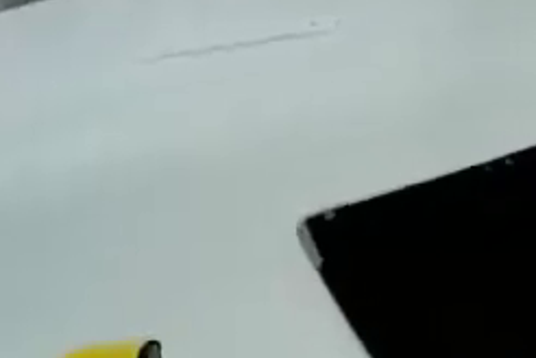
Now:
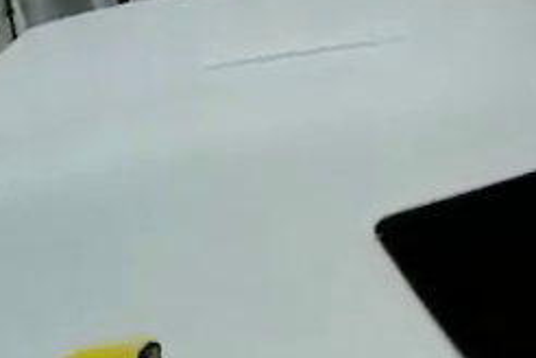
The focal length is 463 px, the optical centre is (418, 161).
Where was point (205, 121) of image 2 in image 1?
[147, 118]
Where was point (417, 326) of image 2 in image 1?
[333, 329]
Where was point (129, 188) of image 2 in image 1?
[73, 191]
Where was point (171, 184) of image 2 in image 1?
[111, 186]
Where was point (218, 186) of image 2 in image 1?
[155, 187]
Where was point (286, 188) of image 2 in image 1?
[218, 189]
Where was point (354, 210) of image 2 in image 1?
[280, 212]
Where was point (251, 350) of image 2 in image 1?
[180, 352]
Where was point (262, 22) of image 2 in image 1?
[210, 12]
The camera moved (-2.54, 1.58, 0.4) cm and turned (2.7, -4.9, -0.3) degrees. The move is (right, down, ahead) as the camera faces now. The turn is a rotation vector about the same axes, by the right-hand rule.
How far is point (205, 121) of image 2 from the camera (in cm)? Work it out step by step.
In image 1: (147, 118)
Lens distortion: too large to triangulate
Depth by eye ≈ 42.9 cm
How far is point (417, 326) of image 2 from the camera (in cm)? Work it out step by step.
In image 1: (333, 329)
Lens distortion: too large to triangulate
Depth by eye ≈ 22.8 cm
